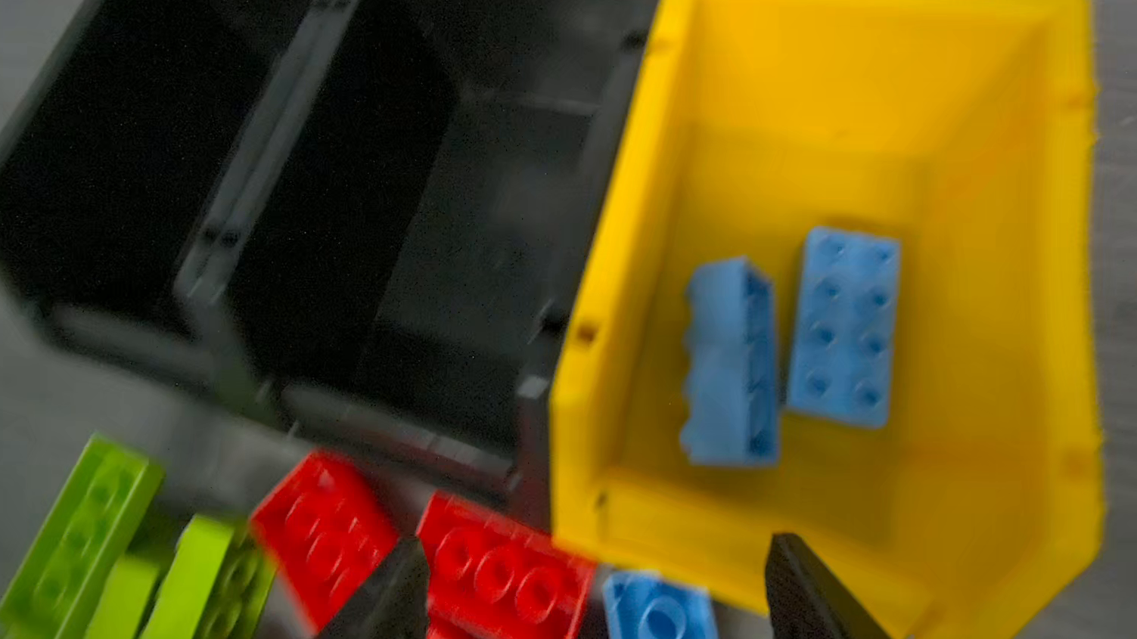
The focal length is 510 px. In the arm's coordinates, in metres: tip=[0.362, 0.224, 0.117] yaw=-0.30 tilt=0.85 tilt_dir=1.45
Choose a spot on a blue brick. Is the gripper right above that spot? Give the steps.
Blue brick: pixel (660, 616)
Spot straight below the gripper: (637, 527)
Error right in the picture ≈ 0.004 m
Error up in the picture ≈ -0.026 m
Picture right, in the arm's axes = (cos(yaw), sin(yaw)) = (cos(-0.30), sin(-0.30)) = (0.955, -0.296)
Picture up, in the arm's axes = (-sin(yaw), cos(yaw)) = (0.296, 0.955)
Move = error right × picture right + error up × picture up = 0.004 × (0.955, -0.296) + (-0.026) × (0.296, 0.955) = (-0.004, -0.026) m
Target = tip + move = (0.362, 0.224) + (-0.004, -0.026) = (0.358, 0.198) m
Length of the move = √((-0.004)² + (-0.026)²) = 0.026 m
Lined up (within 0.02 m)? 0.026 ≥ 0.02, so no
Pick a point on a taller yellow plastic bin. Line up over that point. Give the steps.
Taller yellow plastic bin: pixel (886, 106)
Spot straight below the gripper: (637, 527)
Error right in the picture ≈ 0.096 m
Error up in the picture ≈ 0.132 m
Picture right, in the arm's axes = (cos(yaw), sin(yaw)) = (cos(-0.30), sin(-0.30)) = (0.955, -0.296)
Picture up, in the arm's axes = (-sin(yaw), cos(yaw)) = (0.296, 0.955)
Move = error right × picture right + error up × picture up = 0.096 × (0.955, -0.296) + 0.132 × (0.296, 0.955) = (0.131, 0.098) m
Target = tip + move = (0.362, 0.224) + (0.131, 0.098) = (0.493, 0.322) m
Length of the move = √(0.131² + 0.098²) = 0.164 m
Lined up already (within 0.02 m)? 0.164 ≥ 0.02, so no
